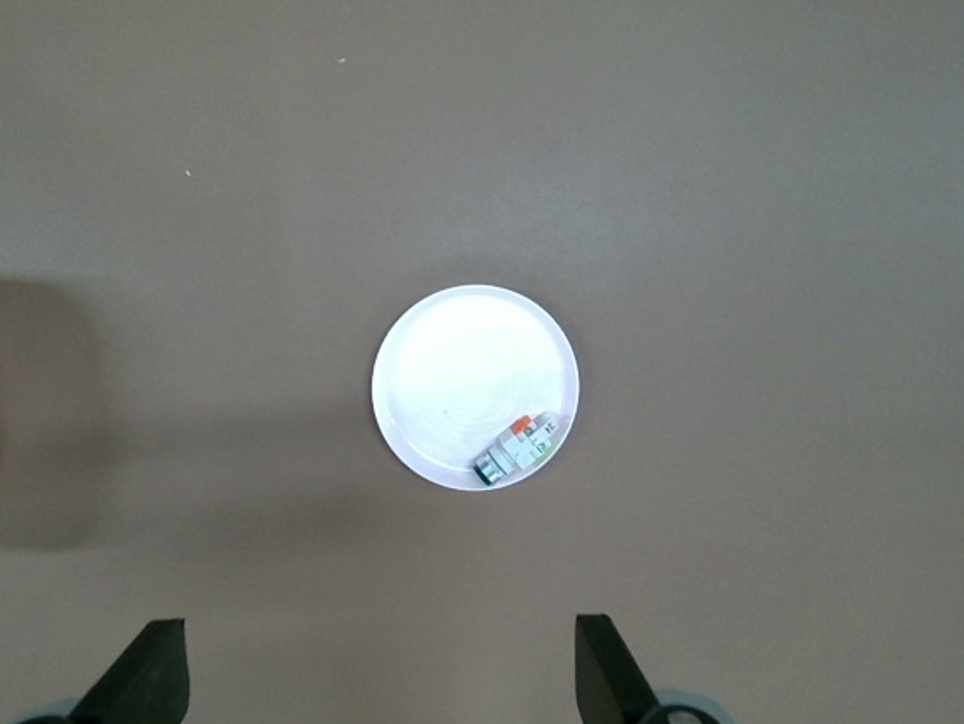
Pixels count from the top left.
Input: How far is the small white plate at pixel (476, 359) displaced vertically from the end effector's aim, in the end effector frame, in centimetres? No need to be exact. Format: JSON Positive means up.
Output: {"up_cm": 4}
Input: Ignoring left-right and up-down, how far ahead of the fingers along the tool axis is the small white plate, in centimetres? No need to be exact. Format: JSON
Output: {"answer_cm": 44}
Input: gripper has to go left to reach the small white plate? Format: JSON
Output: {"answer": false}
